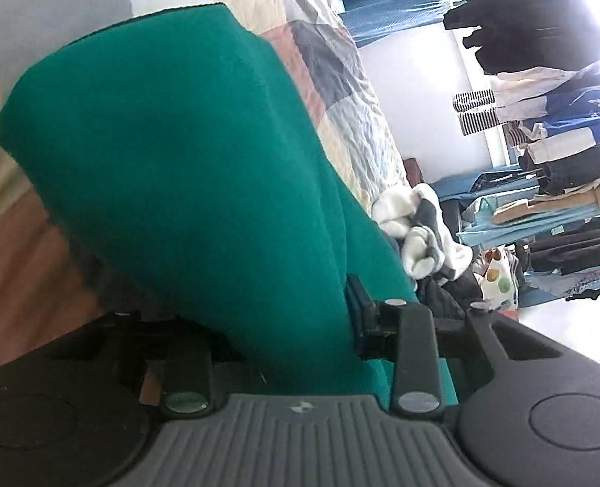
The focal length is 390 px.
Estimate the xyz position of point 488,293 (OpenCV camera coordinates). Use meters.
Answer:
(0.958, 0.279, 1.829)

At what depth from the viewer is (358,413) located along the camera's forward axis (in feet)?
0.199

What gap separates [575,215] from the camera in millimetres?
1501

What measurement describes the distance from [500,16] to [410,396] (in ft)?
5.410

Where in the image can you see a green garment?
[179, 159]

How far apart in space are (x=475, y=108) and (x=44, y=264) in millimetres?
2093

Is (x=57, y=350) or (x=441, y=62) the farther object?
(x=441, y=62)

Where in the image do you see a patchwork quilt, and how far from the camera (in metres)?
(336,75), 0.773 metres

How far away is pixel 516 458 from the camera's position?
0.046m

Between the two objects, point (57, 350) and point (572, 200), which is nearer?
point (57, 350)

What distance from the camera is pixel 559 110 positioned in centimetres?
143.5

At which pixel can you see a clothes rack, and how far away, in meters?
[567,117], 1.313 meters

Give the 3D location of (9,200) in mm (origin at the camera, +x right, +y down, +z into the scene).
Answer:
(-164, -19, 175)

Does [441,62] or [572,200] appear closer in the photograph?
[572,200]

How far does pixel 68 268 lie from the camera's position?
0.679ft

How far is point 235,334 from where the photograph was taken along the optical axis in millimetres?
91

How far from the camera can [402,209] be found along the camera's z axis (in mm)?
853

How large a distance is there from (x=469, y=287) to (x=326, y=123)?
694 mm

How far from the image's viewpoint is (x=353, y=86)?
0.845m

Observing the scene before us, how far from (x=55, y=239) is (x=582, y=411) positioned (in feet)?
0.814

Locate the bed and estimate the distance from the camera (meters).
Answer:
(42,23), 0.199 meters
